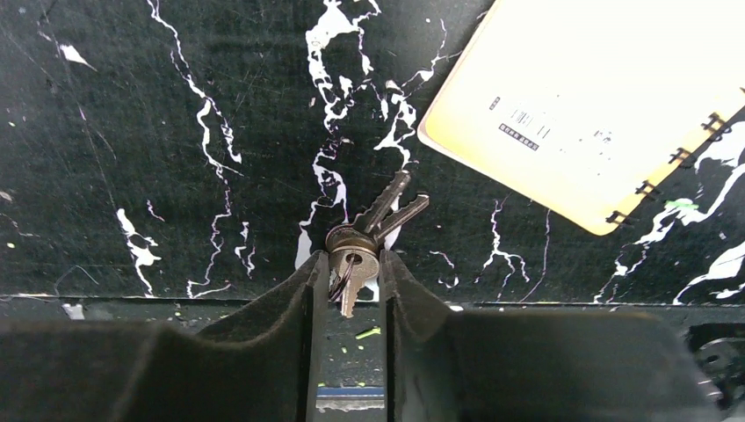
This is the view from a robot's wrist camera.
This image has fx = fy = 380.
In 'from the camera, the yellow spiral notebook near x=590, y=90 is on the ___ of the tiny metal key near x=355, y=239', which option is correct, left or right?
right
When the tiny metal key near x=355, y=239 is pulled away from the yellow spiral notebook near x=590, y=90, which side of the tiny metal key near x=355, y=239 goes last, right or left?
right
If you crop this photo a little at a time from the top edge, which of the tiny metal key near x=355, y=239 or the yellow spiral notebook near x=590, y=90 gets cut off first?
the yellow spiral notebook
